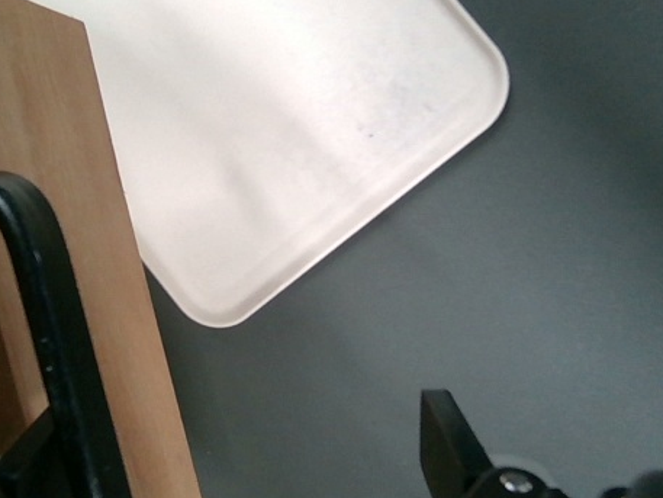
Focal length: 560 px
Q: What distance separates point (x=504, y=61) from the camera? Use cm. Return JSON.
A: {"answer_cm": 33.6}
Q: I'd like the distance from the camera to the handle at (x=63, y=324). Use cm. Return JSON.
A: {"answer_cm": 11.6}
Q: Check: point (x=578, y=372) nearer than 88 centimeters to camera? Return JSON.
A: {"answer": true}
